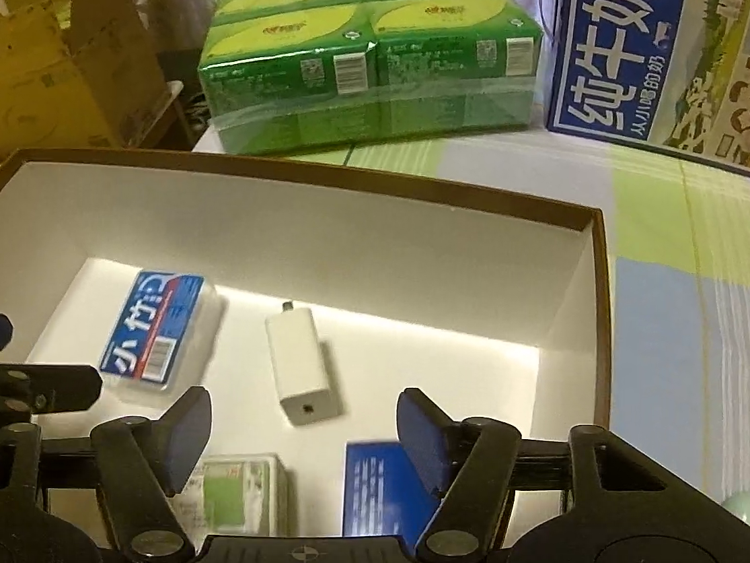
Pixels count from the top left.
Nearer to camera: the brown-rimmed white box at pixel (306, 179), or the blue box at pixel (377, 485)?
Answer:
the blue box
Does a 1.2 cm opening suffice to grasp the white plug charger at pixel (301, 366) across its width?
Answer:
no
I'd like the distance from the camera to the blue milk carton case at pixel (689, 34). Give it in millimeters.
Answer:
261 mm
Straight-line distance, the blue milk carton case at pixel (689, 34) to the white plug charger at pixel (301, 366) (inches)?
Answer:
14.5 in
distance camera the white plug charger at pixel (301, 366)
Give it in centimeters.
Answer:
25.3 cm
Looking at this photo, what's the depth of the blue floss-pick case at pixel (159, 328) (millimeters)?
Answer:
291 mm
